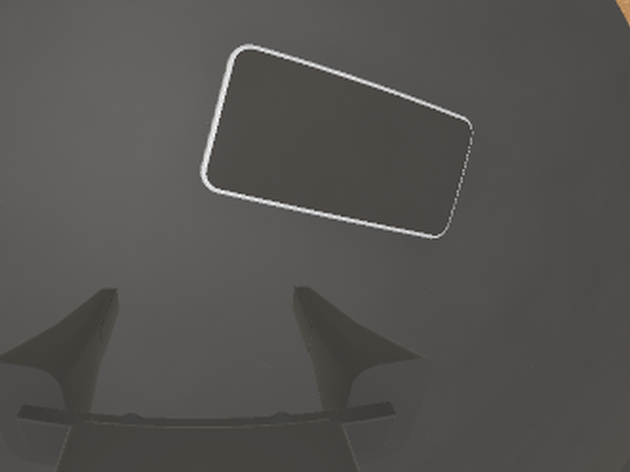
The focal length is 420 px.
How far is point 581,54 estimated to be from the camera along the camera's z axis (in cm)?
26.5

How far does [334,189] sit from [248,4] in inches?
3.88

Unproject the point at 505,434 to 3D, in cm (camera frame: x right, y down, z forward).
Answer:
(19.4, 19.7, 36.3)

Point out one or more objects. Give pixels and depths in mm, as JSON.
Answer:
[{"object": "phone", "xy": [334, 145], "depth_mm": 202}]

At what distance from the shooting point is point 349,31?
19.7 cm

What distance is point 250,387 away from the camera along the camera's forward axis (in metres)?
0.239

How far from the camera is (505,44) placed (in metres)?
0.235

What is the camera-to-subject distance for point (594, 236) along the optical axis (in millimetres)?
324

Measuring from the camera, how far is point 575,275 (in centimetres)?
32.6

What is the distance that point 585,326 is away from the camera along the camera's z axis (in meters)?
0.359

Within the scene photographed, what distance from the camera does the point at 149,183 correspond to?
0.185m

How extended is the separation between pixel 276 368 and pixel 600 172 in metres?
0.296

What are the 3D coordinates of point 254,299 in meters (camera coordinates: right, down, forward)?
(-0.031, 0.034, 0.221)
